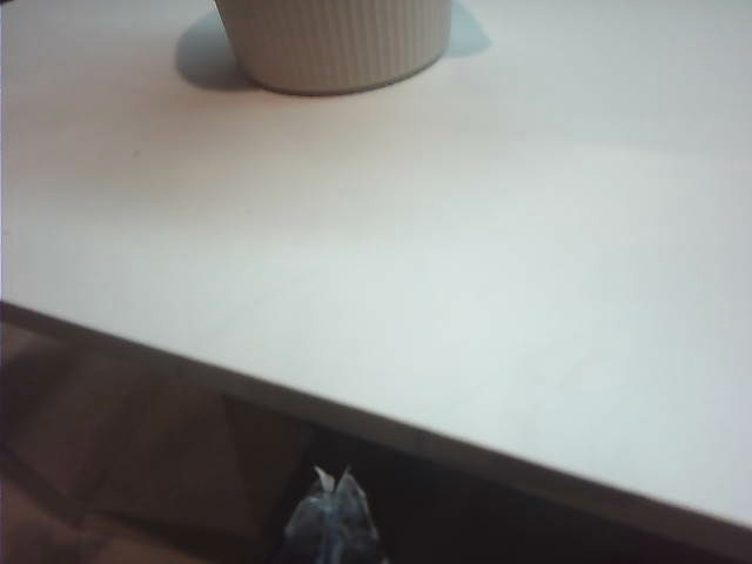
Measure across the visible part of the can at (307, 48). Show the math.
Real size ≈ 17.7 cm
Edge pixels: (232, 48), (445, 48)
Size in pixels = 445 − 232 = 213 px
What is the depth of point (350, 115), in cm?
39.5
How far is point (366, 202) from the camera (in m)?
0.314
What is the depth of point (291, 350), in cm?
23.7
